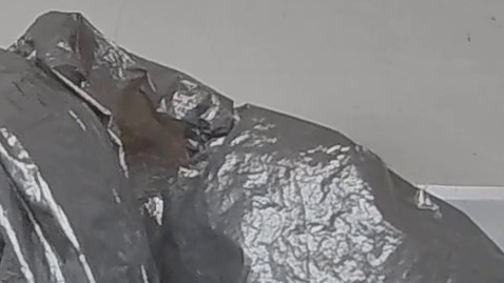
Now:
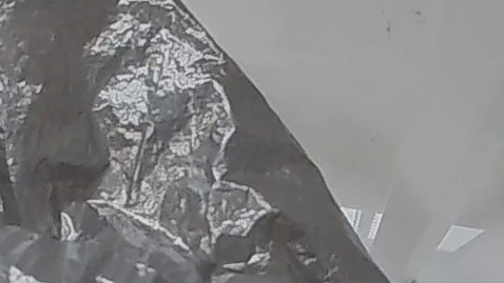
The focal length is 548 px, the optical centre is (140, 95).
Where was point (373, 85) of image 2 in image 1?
[465, 99]
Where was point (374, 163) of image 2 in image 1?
[480, 177]
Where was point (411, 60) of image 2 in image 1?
[496, 69]
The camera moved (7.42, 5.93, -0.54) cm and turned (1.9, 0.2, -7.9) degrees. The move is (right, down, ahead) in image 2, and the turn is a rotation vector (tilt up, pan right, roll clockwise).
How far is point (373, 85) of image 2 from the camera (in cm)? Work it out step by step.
In image 1: (465, 99)
Lens distortion: too large to triangulate
Depth by eye ≈ 40.1 cm
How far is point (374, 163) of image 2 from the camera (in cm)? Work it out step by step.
In image 1: (480, 177)
Lens distortion: too large to triangulate
Depth by eye ≈ 36.9 cm
